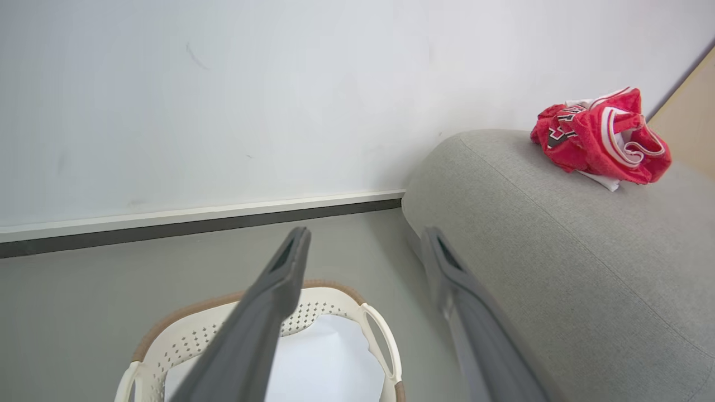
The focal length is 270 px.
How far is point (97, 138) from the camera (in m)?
0.399
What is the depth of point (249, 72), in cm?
43.1
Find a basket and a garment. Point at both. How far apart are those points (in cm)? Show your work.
Basket: pixel (177, 339), depth ≈ 33.8 cm
Garment: pixel (592, 133), depth ≈ 40.5 cm
Offset across the image ≈ 65.5 cm
Depth offset = 40.5 − 33.8 = 6.7 cm
Straight-line distance = √(offset across the image² + depth offset²) = √(65.5² + 6.7²) = 65.8 cm
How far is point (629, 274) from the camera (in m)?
0.338
